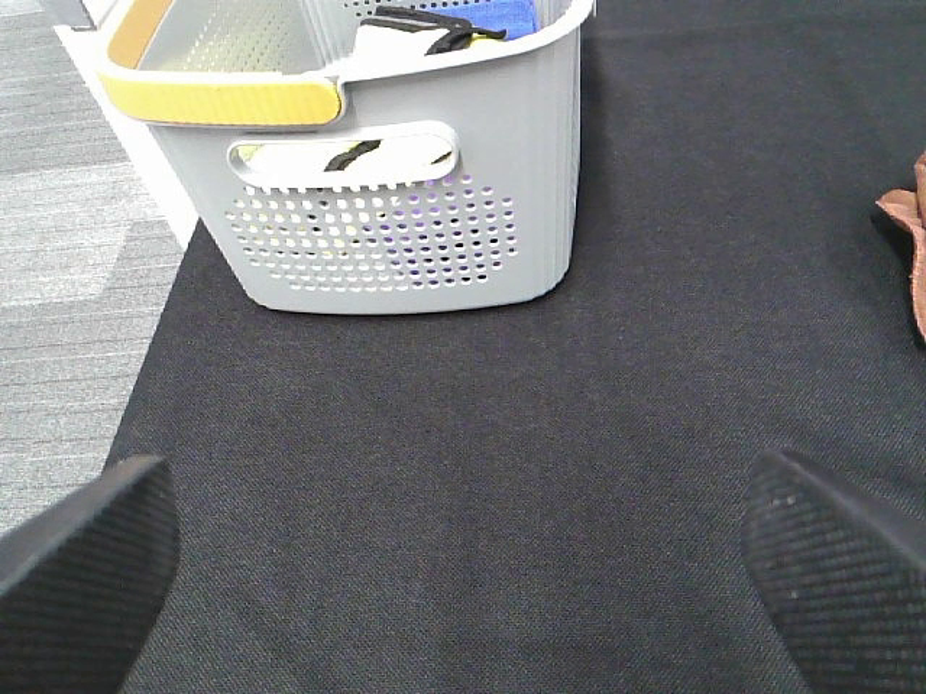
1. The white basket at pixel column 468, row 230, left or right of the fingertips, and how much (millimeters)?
Right: 8 mm.
